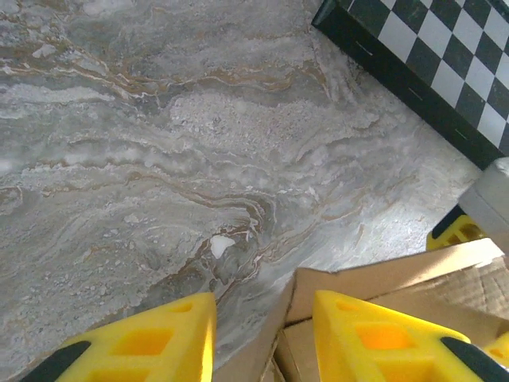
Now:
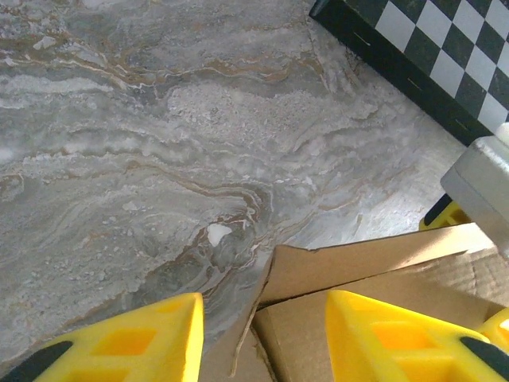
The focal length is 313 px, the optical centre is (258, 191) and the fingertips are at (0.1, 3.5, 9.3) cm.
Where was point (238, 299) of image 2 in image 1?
[241, 312]
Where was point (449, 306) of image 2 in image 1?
[460, 323]
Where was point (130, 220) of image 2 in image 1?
[131, 232]
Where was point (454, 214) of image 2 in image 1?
[463, 228]
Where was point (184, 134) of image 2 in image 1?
[187, 144]
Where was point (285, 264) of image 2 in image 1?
[307, 287]
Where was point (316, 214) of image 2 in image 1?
[318, 224]
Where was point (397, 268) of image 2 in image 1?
[408, 285]
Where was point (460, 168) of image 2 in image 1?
[481, 189]
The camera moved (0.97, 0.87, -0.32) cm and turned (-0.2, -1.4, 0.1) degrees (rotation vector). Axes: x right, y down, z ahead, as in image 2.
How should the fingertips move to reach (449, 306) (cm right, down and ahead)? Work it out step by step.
Match in image 1: (460, 323)
Lens distortion: small
Without the rotation = (460, 323) rotated by (0.2, 1.4, -0.1) degrees = (471, 323)
Parallax in x = 471 - 449 = 22 px
Pixels from centre = 471 - 258 = 213 px
Depth = (focal length · move right - pixels from centre · move ahead) / parallax = (313 · 0.97 - 213 · (-0.32)) / 22 = (303.61 - (-68.16)) / 22 = 371.77 / 22 = 16.9 cm
Right of the camera ≈ 10.5 cm
Down from the camera ≈ 6.3 cm
From the fingertips = (right, down, depth) - fingertips = (10.5, 6.3, 16.9) - (0.1, 3.5, 9.3) = (10.4, 2.8, 7.6) cm
Between the fingers? no
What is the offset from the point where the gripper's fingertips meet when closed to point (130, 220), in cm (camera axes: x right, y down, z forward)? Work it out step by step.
Match in image 1: (131, 232)
Lens distortion: small
Without the rotation = (131, 232) rotated by (0.2, 1.4, -0.1) degrees = (140, 231)
Parallax in y = 231 - 220 = 11 px
Pixels from centre = 231 - 191 = 40 px
Depth = (focal length · move down - pixels from centre · move ahead) / parallax = (313 · 0.87 - 40 · (-0.32)) / 11 = (272.31 - (-12.8)) / 11 = 285.11 / 11 = 25.9 cm
Right of the camera = (x - centre x) · depth / focal length = (130 - 258) · 25.9 / 313 = -10.6 cm
Down from the camera = (y - centre y) · depth / focal length = (220 - 191) · 25.9 / 313 = 2.4 cm
From the fingertips = (right, down, depth) - fingertips = (-10.6, 2.4, 25.9) - (0.1, 3.5, 9.3) = (-10.7, -1.1, 16.6) cm
Between the fingers? no
